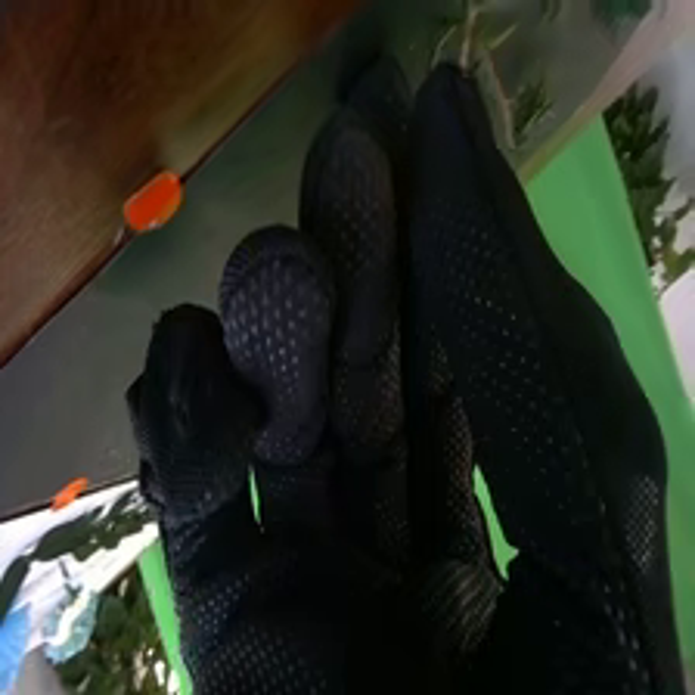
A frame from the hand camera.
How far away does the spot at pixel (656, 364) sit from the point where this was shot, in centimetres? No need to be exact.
123 centimetres
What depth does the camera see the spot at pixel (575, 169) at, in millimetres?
1268 millimetres
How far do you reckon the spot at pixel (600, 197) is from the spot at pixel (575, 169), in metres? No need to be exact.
0.11 metres
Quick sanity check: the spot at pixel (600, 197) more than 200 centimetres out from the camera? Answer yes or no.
no
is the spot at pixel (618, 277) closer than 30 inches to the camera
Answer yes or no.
no
